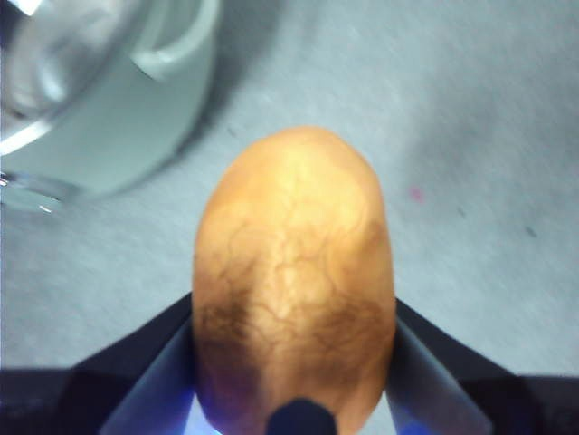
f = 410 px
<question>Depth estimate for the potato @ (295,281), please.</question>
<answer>Roughly 81 mm from the viewpoint.</answer>
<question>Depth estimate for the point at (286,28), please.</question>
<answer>Roughly 349 mm from the viewpoint.</answer>
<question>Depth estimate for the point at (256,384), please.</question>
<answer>Roughly 83 mm from the viewpoint.</answer>
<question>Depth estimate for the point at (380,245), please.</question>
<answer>Roughly 93 mm from the viewpoint.</answer>
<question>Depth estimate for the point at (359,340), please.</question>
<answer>Roughly 86 mm from the viewpoint.</answer>
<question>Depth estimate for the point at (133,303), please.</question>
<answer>Roughly 343 mm from the viewpoint.</answer>
